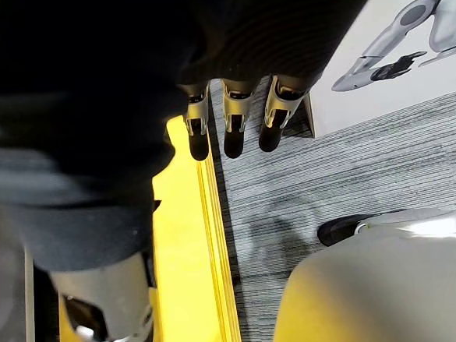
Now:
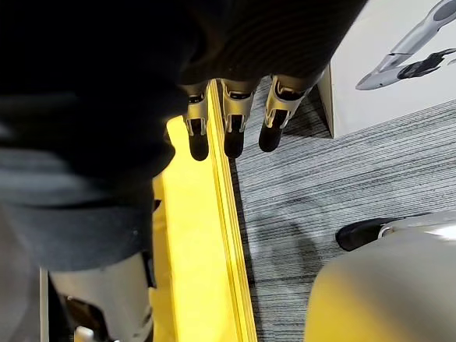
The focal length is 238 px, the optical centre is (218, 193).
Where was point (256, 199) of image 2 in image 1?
[241, 197]
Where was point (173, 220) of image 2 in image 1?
[157, 217]
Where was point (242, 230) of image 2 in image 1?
[227, 228]
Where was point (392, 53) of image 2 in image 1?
[363, 56]
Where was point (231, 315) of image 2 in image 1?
[214, 310]
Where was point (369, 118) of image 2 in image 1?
[347, 119]
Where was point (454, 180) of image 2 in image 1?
[427, 177]
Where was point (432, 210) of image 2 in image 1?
[406, 207]
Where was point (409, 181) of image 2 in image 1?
[386, 179]
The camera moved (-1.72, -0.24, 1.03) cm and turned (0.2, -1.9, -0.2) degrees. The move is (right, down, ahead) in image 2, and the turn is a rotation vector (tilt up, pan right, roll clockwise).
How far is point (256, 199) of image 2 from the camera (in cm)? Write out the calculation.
Match in image 1: (241, 197)
Lens distortion: small
With the camera's turn undone = (241, 197) rotated by (-0.2, 1.9, 0.2) degrees = (249, 198)
Shift in x = 249 - 256 = -7 px, too small to triangulate
Depth ≈ 65.1 cm
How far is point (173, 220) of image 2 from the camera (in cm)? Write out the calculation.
Match in image 1: (157, 217)
Lens distortion: small
With the camera's turn undone = (157, 217) rotated by (-0.2, 1.9, 0.2) degrees = (165, 217)
Shift in x = 165 - 173 = -8 px, too small to triangulate
Depth ≈ 48.8 cm
